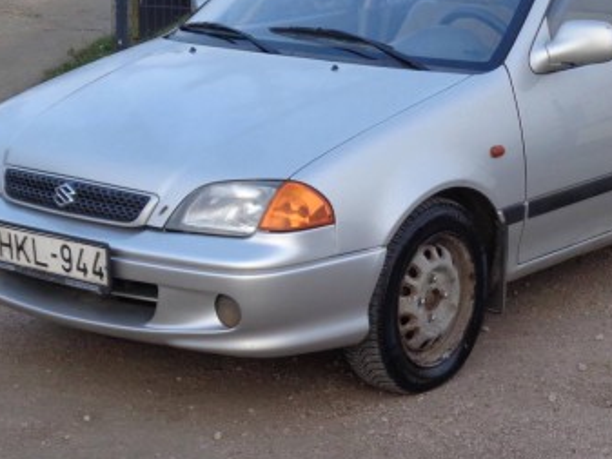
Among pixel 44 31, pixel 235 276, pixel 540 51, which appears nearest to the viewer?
pixel 235 276

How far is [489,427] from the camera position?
194 inches

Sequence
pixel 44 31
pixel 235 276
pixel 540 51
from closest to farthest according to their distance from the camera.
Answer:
pixel 235 276, pixel 540 51, pixel 44 31

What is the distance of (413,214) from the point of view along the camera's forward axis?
196 inches

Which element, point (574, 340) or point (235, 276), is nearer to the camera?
point (235, 276)

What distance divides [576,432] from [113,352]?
171 centimetres

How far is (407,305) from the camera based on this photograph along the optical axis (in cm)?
506

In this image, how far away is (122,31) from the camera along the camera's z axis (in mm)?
10670

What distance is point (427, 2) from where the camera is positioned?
5753 millimetres

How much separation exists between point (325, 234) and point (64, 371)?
123 cm

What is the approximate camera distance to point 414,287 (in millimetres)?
5054

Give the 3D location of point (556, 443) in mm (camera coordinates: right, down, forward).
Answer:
(787, 673, 4794)

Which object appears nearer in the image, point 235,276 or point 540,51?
point 235,276

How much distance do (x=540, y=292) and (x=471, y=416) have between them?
56.3 inches

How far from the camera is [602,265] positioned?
22.1ft

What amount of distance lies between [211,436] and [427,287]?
88cm

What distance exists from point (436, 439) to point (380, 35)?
1.63 meters

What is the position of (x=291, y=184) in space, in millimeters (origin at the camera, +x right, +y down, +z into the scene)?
(-44, -139, 4698)

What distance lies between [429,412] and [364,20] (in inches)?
61.9

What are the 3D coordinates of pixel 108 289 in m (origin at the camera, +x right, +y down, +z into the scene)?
(-0.61, 0.19, 4.79)

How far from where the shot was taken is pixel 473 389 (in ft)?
17.3

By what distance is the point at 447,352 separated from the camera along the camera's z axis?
527 cm

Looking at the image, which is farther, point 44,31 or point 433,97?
point 44,31
